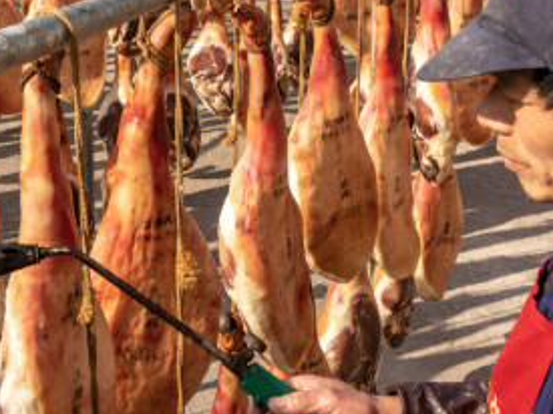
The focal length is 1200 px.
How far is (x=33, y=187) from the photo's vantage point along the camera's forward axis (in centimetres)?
221

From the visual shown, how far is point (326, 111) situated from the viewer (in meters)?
3.08

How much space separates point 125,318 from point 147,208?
245mm

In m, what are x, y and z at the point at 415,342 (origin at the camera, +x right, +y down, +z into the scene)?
(0.66, 0.65, 5.88)

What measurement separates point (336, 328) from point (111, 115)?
1878mm

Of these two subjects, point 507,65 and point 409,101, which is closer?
point 507,65

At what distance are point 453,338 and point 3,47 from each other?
14.6ft

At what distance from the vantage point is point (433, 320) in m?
6.12

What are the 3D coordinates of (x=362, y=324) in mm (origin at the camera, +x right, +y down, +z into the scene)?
(274, 376, 3906)

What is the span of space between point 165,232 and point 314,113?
0.72m

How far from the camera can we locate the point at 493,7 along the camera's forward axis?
1.78m

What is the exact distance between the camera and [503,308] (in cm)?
629

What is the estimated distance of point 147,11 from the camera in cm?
215

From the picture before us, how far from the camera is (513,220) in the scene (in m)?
7.53

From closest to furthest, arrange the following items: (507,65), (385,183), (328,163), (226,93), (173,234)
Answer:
1. (507,65)
2. (173,234)
3. (328,163)
4. (385,183)
5. (226,93)

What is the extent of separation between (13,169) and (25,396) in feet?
19.7

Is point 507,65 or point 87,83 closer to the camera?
point 507,65

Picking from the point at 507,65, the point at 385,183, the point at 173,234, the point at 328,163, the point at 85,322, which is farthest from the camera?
the point at 385,183

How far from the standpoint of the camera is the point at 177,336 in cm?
253

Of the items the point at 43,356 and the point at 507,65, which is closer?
the point at 507,65

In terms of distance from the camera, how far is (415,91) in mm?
4005

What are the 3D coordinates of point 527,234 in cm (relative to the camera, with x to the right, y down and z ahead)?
(148, 16, 731)

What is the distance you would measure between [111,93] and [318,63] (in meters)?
2.58
